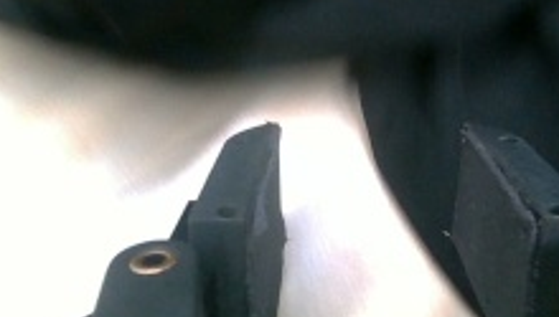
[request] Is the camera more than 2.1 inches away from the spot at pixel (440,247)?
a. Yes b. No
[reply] a.
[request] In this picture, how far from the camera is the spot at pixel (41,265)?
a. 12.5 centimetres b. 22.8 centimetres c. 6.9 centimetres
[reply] a.
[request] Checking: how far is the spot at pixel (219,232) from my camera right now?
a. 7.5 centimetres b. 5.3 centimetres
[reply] a.
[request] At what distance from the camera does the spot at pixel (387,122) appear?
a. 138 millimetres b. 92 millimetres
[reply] a.
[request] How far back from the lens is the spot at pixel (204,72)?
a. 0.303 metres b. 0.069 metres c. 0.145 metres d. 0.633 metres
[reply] c.
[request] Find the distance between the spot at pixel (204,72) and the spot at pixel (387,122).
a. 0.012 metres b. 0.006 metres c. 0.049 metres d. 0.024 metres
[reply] c.
